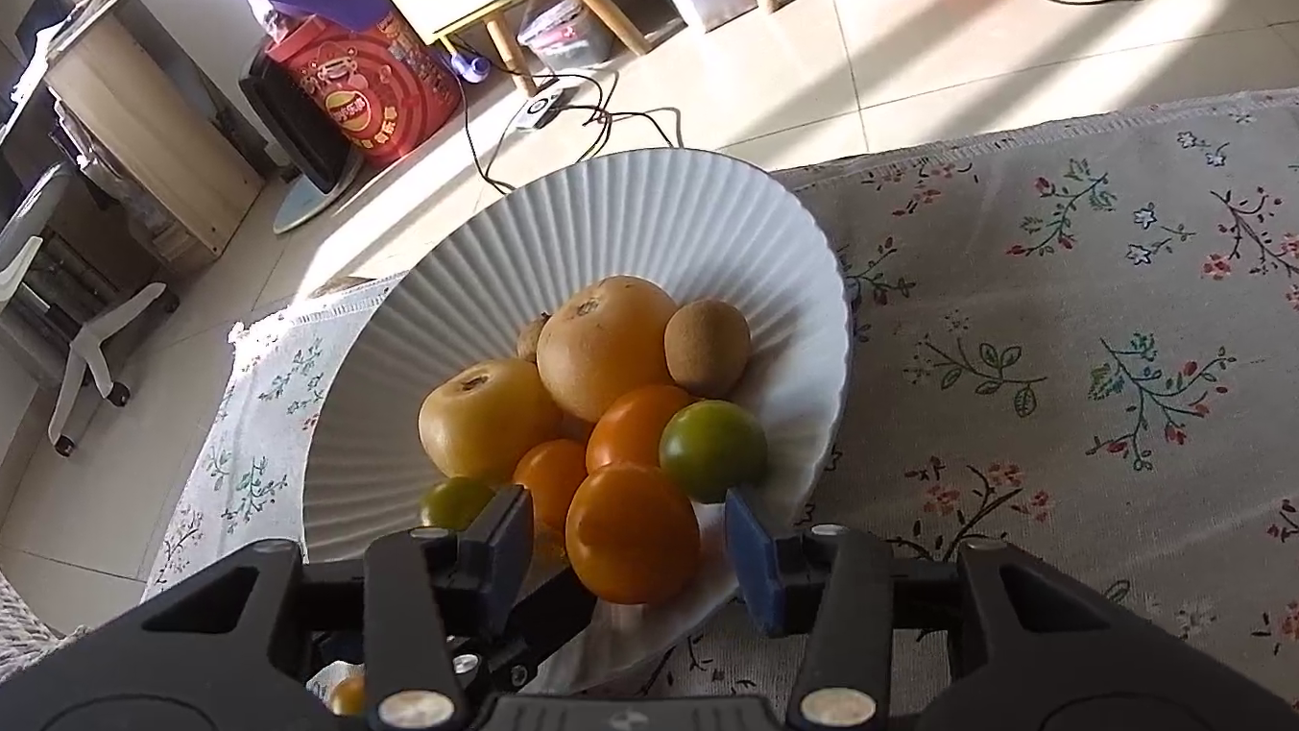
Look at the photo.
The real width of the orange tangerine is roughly 30 mm.
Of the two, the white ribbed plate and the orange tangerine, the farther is the white ribbed plate.
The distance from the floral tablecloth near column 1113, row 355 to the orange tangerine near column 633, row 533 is 146 mm.
